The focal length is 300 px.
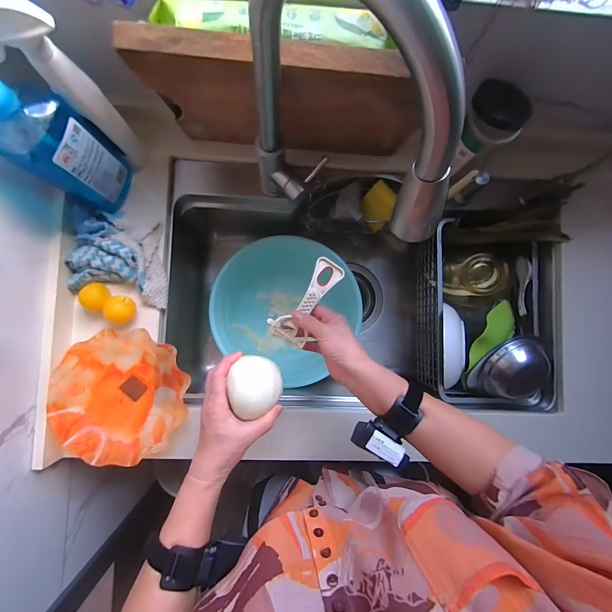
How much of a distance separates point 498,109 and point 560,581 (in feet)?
1.753

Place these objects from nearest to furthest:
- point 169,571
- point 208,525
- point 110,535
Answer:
point 169,571, point 208,525, point 110,535

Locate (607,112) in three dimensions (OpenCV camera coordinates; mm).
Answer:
(503, -322, 495)

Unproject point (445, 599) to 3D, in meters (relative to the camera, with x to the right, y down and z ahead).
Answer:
(0.100, 0.211, 0.214)

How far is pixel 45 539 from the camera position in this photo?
50.3 cm

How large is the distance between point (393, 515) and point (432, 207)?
0.312 meters

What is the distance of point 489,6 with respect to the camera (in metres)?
0.346

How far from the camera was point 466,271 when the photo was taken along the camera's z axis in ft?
1.924

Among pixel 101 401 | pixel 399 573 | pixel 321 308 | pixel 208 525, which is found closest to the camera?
pixel 399 573

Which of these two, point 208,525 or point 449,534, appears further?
point 208,525

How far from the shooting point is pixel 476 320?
0.640 metres

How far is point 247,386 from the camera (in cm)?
37.2

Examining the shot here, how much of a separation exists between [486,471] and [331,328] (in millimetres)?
235

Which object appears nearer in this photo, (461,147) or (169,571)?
(169,571)

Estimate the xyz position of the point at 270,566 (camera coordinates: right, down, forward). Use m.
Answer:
(-0.032, 0.234, 0.267)

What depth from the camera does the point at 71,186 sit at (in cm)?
47.2

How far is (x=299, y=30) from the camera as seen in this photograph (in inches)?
12.92

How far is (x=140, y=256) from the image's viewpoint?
0.502 m

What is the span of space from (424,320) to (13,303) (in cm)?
75.1

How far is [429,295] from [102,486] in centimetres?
82.3

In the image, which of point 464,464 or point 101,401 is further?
point 101,401

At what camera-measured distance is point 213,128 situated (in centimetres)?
50.4

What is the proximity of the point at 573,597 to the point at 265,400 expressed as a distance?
1.002 ft
